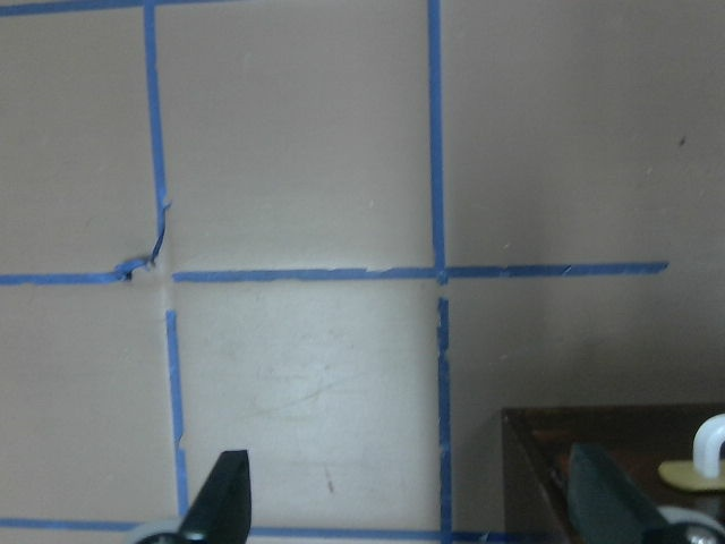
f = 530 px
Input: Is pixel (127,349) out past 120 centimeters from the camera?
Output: no
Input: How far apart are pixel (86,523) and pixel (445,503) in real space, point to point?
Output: 35.5 centimeters
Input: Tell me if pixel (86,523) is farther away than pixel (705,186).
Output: yes
